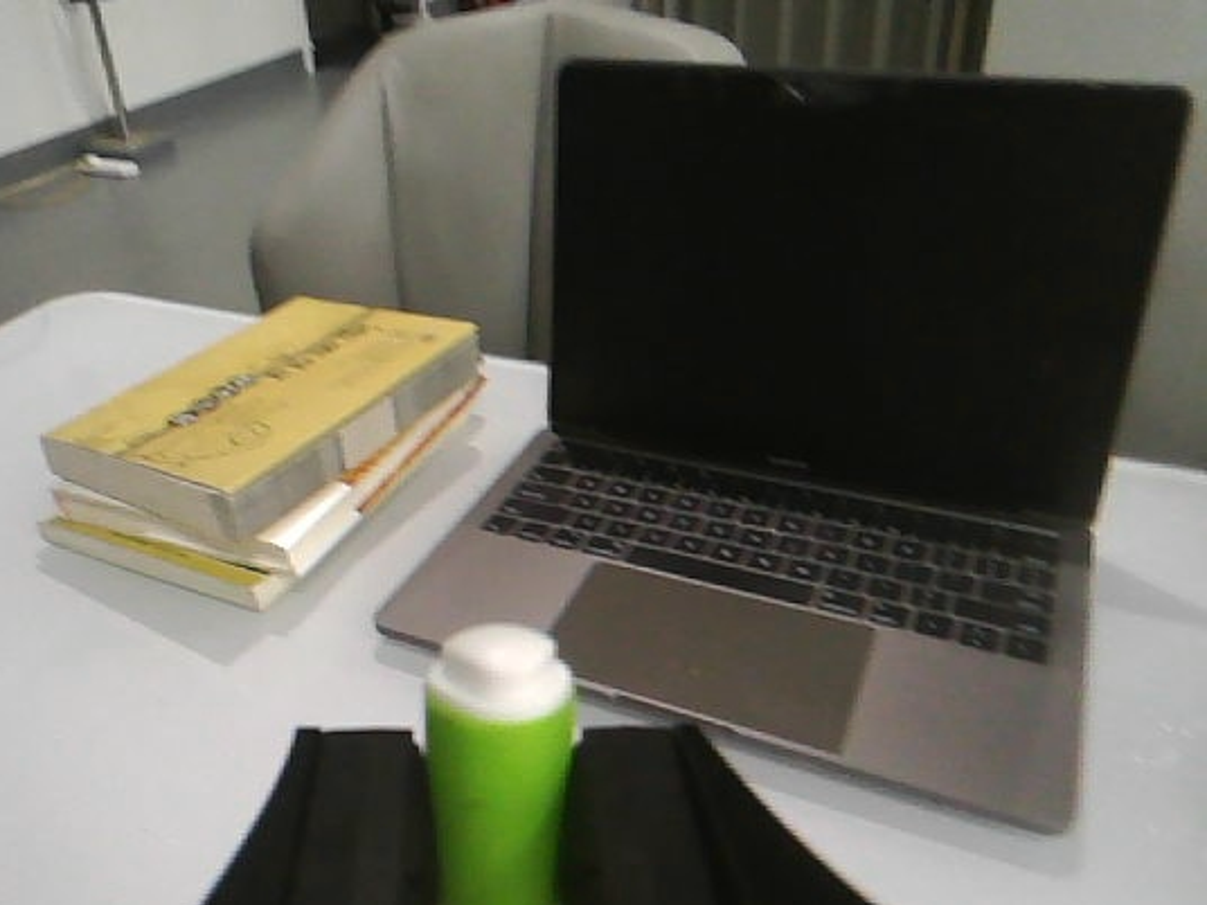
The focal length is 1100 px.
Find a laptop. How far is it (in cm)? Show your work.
Pixel: (793, 523)
Edges: (724, 724), (830, 73)
Size in pixels = sqrt((830 - 724)**2 + (724 - 73)**2) = 660 px
Physical size ~ 30.6 cm
Depth = focal length * physical size / size in pixels = 1100 * 30.6 / 660 = 51.0 cm
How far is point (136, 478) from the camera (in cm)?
55.8
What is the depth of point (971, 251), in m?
0.526
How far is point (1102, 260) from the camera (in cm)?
50.2
